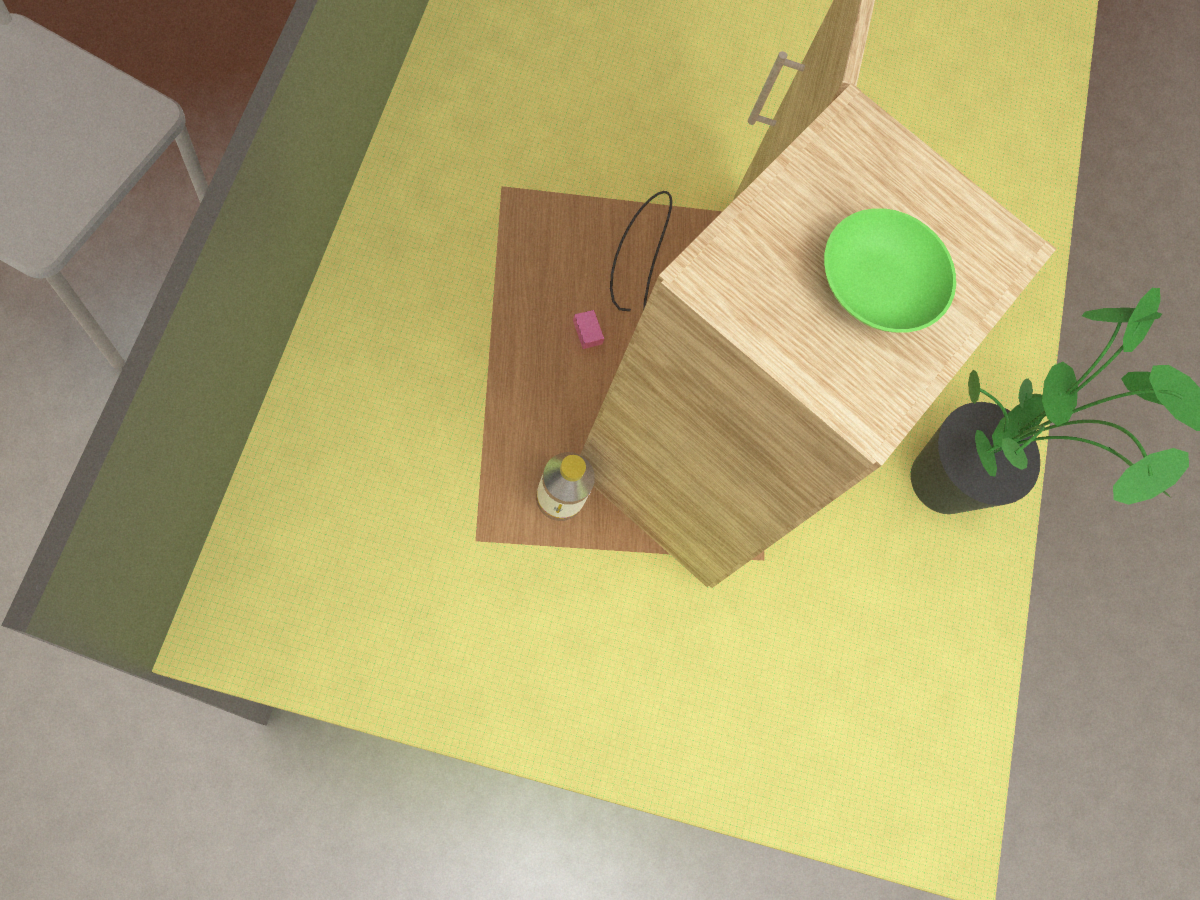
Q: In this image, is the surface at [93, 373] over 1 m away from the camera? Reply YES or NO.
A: YES
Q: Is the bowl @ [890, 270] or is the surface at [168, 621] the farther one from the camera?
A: surface at [168, 621]
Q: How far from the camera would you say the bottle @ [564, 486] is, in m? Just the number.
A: 1.25
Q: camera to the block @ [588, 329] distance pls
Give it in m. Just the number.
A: 1.42
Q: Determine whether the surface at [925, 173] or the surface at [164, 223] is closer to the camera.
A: surface at [925, 173]
